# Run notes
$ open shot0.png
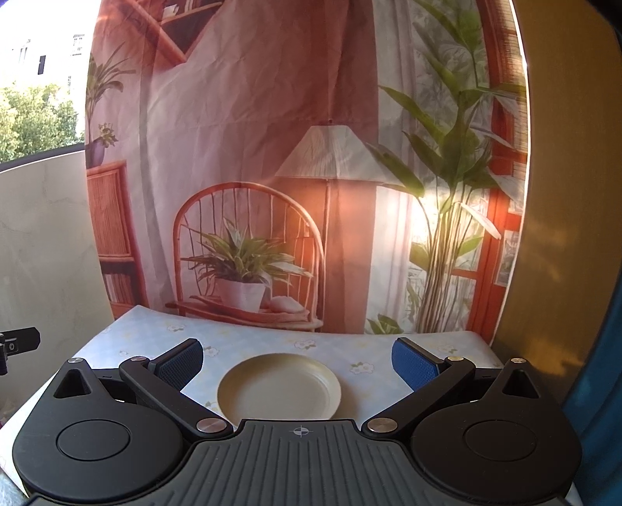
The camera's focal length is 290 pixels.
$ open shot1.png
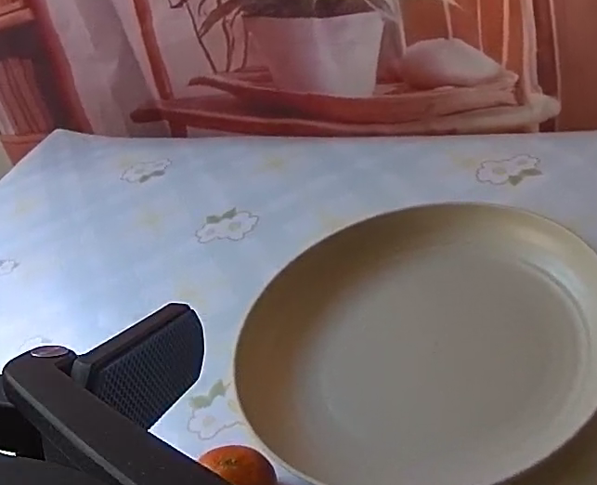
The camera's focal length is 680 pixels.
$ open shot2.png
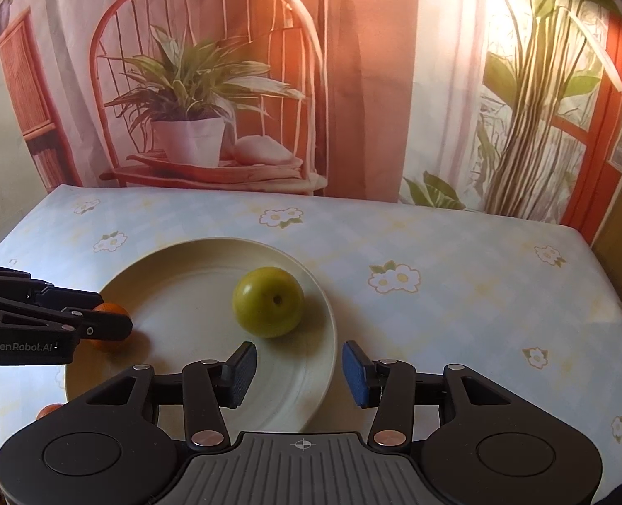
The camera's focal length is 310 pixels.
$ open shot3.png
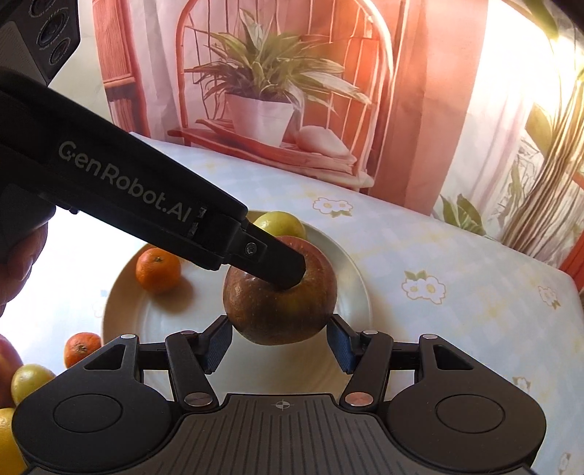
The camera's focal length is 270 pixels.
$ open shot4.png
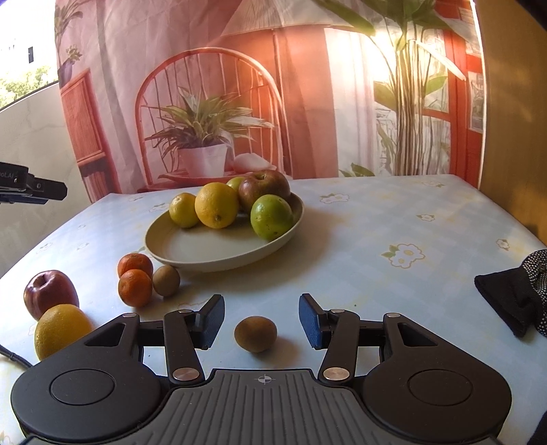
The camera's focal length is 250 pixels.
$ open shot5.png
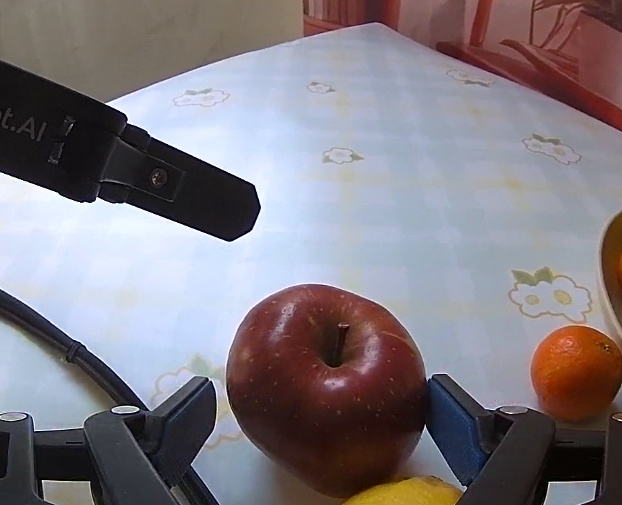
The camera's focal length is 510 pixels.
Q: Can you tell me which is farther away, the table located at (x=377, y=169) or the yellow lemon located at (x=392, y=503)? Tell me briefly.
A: The table lies farther out.
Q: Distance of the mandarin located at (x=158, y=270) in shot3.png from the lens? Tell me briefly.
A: 196 millimetres.
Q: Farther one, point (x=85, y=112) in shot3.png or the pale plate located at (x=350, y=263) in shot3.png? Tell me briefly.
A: The pale plate located at (x=350, y=263) in shot3.png is farther.
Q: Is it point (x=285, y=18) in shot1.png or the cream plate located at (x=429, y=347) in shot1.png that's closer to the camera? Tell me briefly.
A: The cream plate located at (x=429, y=347) in shot1.png is the nearer one.
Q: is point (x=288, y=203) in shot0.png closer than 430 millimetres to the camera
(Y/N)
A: N
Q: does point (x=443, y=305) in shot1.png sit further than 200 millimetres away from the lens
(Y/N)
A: Y
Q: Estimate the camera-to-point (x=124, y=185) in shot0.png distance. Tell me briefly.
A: Somewhere near 685 millimetres.
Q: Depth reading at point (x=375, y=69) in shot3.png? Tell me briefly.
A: It's about 291 millimetres away.
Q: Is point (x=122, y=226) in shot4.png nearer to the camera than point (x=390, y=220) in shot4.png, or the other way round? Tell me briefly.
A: It's point (x=390, y=220) in shot4.png.
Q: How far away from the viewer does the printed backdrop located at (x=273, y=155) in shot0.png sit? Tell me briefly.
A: The camera is 609 millimetres from the printed backdrop located at (x=273, y=155) in shot0.png.
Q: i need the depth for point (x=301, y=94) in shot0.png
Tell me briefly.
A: The depth is 545 millimetres.
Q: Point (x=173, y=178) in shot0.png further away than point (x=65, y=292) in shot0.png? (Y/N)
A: N
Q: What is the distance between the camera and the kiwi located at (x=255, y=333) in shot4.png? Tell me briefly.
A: Estimated at 155 millimetres.
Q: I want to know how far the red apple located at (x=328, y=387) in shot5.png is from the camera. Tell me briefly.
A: It's 121 millimetres away.
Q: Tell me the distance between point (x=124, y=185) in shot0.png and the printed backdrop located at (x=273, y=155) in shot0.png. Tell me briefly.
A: Approximately 434 millimetres.
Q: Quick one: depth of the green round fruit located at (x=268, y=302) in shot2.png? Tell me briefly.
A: Around 182 millimetres.
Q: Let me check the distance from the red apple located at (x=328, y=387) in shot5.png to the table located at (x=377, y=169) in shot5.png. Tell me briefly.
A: Straight line: 223 millimetres.
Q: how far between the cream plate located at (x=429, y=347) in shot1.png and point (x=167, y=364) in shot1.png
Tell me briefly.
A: Just about 252 millimetres.
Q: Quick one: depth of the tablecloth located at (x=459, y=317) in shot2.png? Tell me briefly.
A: Depth: 221 millimetres.
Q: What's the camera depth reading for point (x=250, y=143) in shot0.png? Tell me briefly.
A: Looks like 605 millimetres.
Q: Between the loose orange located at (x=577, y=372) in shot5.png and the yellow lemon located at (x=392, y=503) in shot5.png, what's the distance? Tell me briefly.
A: Straight line: 96 millimetres.
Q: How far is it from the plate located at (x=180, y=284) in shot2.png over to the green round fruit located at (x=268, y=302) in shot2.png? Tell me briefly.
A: About 103 millimetres.
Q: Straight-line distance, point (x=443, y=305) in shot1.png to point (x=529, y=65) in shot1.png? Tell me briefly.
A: Looks like 290 millimetres.
